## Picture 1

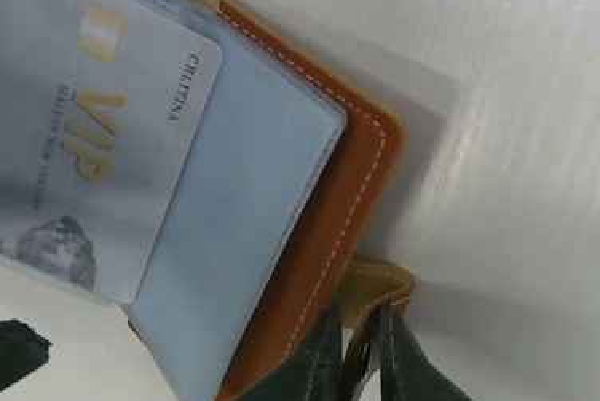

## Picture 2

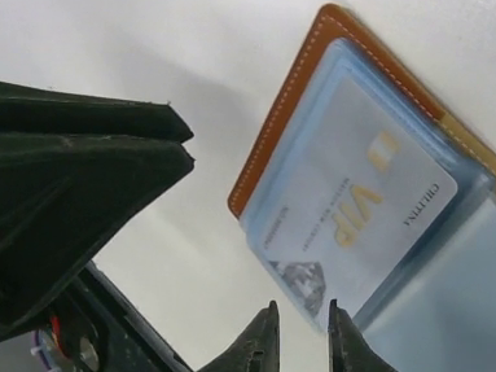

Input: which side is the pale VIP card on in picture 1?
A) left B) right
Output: A)
